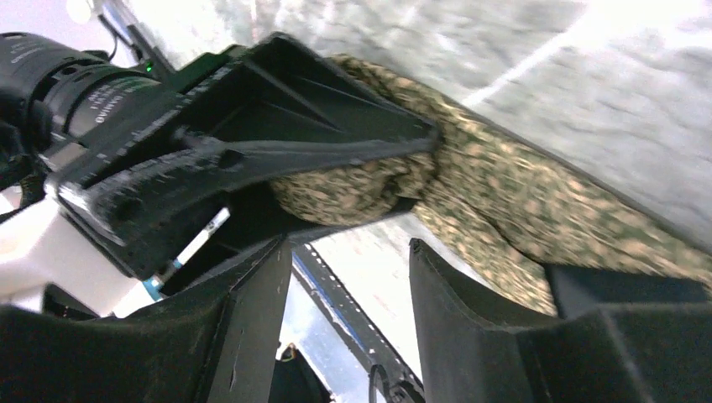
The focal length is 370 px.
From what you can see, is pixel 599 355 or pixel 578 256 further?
pixel 578 256

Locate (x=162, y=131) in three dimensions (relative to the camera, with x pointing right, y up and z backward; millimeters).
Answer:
(-65, 22, -117)

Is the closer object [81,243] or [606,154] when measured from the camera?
[606,154]

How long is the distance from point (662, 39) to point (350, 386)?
583 mm

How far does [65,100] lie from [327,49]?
119 mm

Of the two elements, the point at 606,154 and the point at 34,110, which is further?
the point at 34,110

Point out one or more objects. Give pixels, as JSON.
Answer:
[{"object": "half-coiled tie", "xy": [537, 210]}]

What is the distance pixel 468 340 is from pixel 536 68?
0.286 ft

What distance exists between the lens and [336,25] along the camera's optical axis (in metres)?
0.175

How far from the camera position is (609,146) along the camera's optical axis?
10.5 cm

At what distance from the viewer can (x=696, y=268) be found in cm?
10.0

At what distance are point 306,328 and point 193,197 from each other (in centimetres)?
53.5

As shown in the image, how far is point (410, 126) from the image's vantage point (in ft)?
0.462

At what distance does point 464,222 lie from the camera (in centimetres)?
16.5

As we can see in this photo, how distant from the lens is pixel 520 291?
15.5 centimetres

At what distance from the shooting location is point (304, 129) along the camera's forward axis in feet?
0.456

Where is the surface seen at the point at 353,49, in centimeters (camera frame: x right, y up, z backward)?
(-0.4, 7.2, -17.3)

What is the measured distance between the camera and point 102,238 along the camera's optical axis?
0.402 feet
